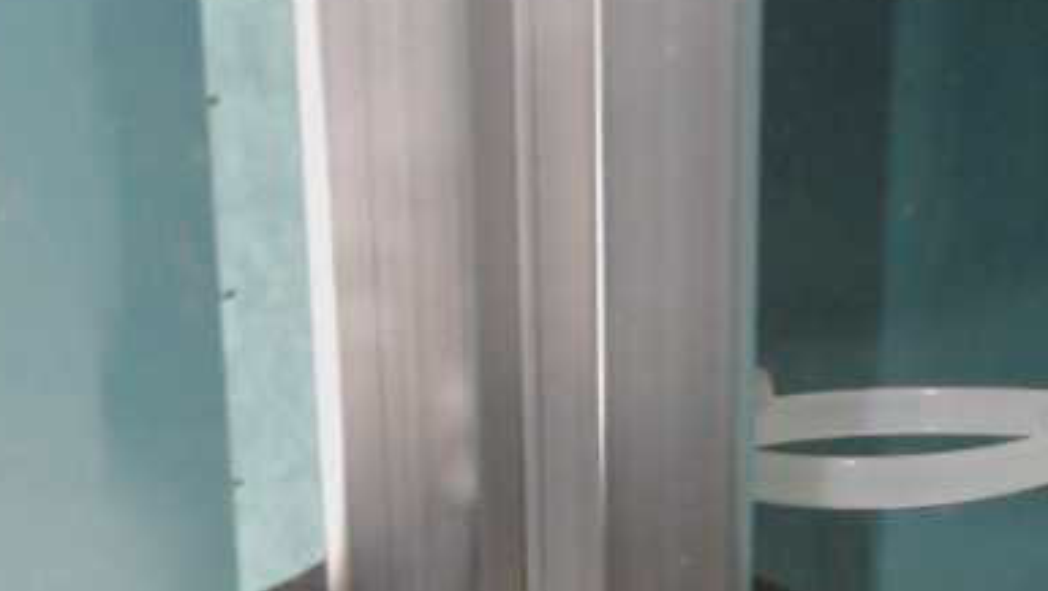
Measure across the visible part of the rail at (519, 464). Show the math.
Real span ≈ 2.8 cm
Endpoints: (325, 464), (747, 464)
Span in the image = 747 − 325 = 422 px
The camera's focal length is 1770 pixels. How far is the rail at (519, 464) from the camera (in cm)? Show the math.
Distance = focal length × real span / span in the image = 1770 × 2.8 / 422 = 11.7 cm
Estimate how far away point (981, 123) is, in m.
0.177
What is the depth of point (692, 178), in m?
0.114
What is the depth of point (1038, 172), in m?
0.179
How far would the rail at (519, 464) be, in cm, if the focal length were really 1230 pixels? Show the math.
Distance = focal length × real span / span in the image = 1230 × 2.8 / 422 = 8.2 cm
